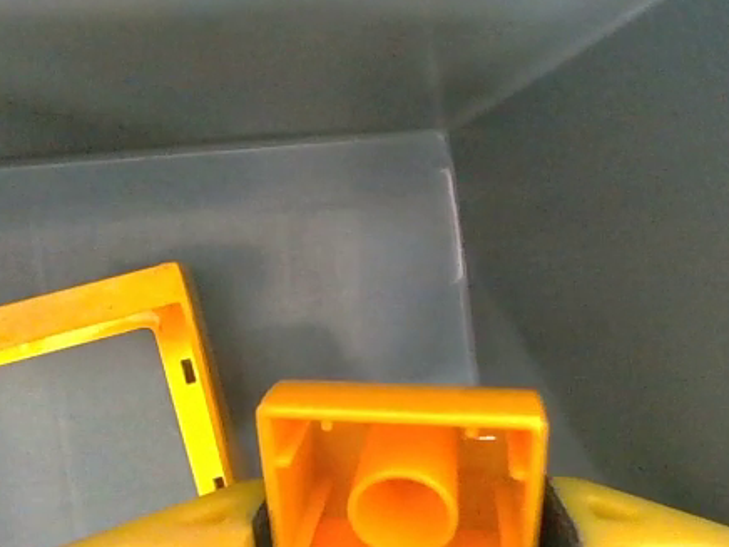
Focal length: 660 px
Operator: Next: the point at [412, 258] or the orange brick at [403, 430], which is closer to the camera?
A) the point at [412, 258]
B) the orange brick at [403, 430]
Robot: B) the orange brick at [403, 430]
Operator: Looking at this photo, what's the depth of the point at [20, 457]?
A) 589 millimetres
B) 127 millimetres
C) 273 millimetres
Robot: B) 127 millimetres
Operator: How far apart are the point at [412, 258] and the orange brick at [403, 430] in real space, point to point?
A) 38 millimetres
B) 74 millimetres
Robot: B) 74 millimetres
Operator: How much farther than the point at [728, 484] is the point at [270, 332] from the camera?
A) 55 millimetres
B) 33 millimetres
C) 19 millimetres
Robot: A) 55 millimetres
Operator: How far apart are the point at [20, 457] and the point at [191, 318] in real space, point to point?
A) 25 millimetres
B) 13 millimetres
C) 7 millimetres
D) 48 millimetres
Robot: D) 48 millimetres
